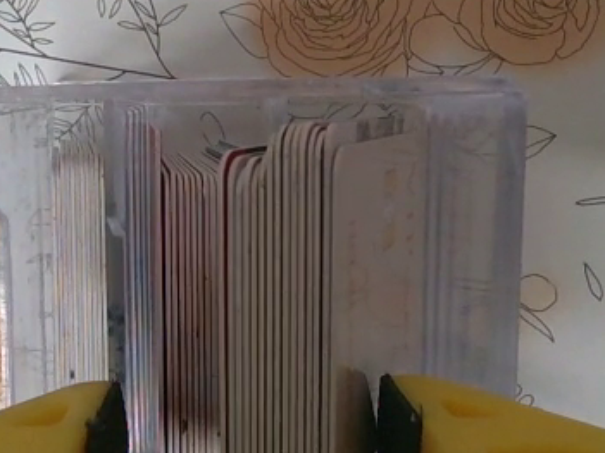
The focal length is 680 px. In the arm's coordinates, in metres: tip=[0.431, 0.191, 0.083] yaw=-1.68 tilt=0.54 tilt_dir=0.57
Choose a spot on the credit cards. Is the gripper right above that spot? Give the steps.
Credit cards: pixel (257, 309)
Going straight down, the gripper lands at: (253, 409)
Gap right in the image ≈ 0.002 m
Gap up in the image ≈ 0.015 m
Image right, in the arm's axes = (cos(yaw), sin(yaw)) = (cos(-1.68), sin(-1.68)) = (-0.109, -0.994)
Image up, in the arm's axes = (-sin(yaw), cos(yaw)) = (0.994, -0.109)
Move = gap right * image right + gap up * image up = 0.002 * (-0.109, -0.994) + 0.015 * (0.994, -0.109) = (0.015, -0.004) m
Target = tip + move = (0.431, 0.191) + (0.015, -0.004) = (0.446, 0.187) m
Distance to move = sqrt(0.015^2 + (-0.004)^2) = 0.016 m
Lined up (within 0.02 m)? 0.016 < 0.02, so yes
